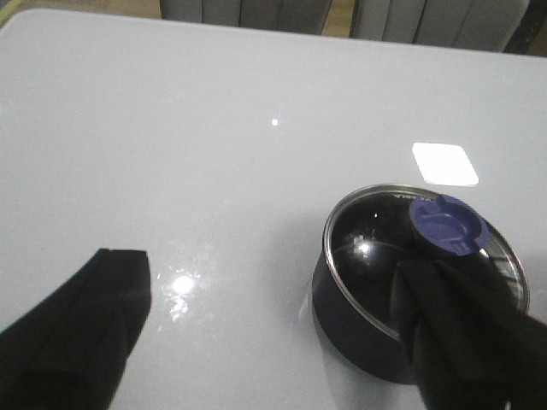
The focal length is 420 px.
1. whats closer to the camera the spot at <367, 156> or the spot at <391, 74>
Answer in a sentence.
Measured from the camera, the closer of the spot at <367, 156> and the spot at <391, 74> is the spot at <367, 156>.
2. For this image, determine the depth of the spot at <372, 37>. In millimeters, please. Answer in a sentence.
The spot at <372, 37> appears at a camera distance of 1168 millimetres.
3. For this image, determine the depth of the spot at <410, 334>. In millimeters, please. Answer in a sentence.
Measured from the camera, the spot at <410, 334> is 96 millimetres away.
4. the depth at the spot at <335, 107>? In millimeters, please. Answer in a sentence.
The camera's distance to the spot at <335, 107> comes out to 654 millimetres.
